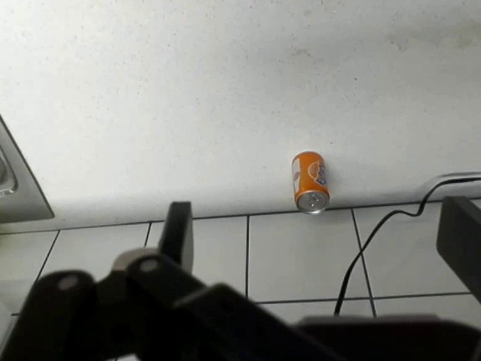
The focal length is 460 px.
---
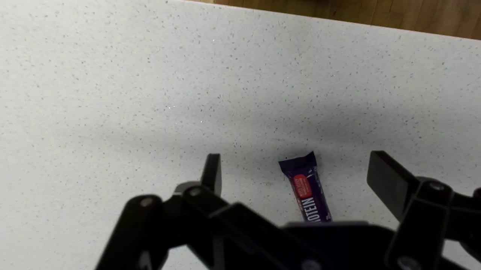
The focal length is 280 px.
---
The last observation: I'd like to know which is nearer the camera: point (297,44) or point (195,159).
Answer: point (297,44)
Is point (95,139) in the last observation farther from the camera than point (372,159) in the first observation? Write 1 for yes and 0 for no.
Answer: 0
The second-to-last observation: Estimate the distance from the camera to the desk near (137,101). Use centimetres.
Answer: 74.8 cm
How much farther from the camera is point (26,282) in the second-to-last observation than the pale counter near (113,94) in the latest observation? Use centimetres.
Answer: 47.8 cm
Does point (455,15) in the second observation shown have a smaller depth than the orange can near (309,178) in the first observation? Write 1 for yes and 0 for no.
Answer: 0
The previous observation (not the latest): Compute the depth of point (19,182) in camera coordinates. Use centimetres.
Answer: 88.3 cm
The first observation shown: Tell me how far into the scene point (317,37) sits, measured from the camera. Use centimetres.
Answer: 66.1 cm
